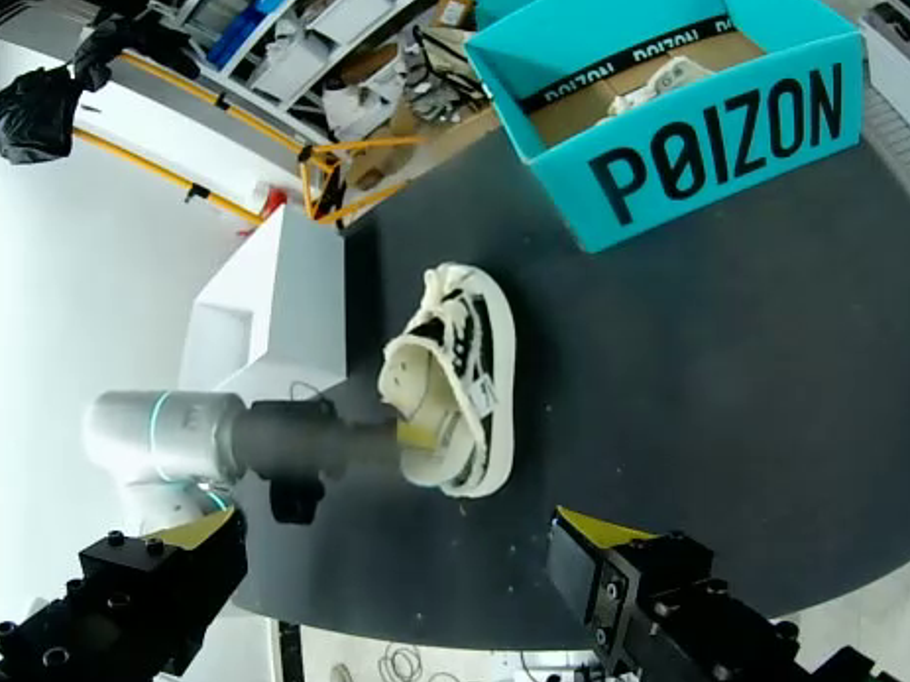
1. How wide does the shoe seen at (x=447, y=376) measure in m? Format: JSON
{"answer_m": 0.131}
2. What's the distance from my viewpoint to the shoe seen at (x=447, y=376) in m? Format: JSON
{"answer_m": 0.386}
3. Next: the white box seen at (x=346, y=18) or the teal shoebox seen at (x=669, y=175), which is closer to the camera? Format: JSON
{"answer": "teal shoebox"}
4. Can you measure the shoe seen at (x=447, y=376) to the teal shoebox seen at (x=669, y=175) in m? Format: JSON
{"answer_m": 0.287}
